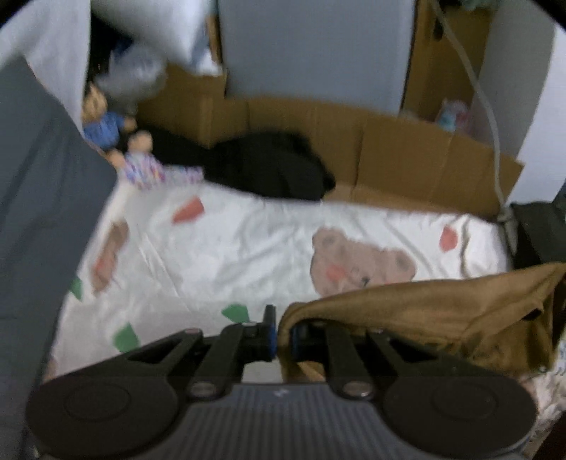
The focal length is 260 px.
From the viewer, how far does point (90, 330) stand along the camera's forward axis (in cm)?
39.1

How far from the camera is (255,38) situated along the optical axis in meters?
0.459

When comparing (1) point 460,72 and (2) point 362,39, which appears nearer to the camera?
(2) point 362,39

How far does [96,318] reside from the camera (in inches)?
16.06

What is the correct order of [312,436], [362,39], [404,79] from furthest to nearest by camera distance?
[404,79] → [362,39] → [312,436]

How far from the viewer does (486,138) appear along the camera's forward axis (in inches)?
21.28

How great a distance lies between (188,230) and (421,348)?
1.586 feet

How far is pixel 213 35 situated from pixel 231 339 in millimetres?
673

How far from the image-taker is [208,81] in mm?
524

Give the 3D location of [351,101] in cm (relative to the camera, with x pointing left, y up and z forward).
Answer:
(-16.9, 35.2, 53.6)

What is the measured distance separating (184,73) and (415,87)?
692 millimetres

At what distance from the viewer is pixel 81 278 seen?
0.435 meters

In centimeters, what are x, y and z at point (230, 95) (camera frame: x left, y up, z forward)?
(13.5, 40.6, 59.5)

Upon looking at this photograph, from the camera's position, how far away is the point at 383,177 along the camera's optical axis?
61.2cm

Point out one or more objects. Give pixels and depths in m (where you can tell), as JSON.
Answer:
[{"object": "white bear-print sheet", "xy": [248, 248], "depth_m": 0.514}, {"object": "brown garment", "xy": [442, 311]}, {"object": "grey cushion", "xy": [42, 212]}]

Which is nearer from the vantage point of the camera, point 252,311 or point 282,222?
point 252,311

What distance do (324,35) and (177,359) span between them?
2.059 feet

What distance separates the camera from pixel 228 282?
0.467m
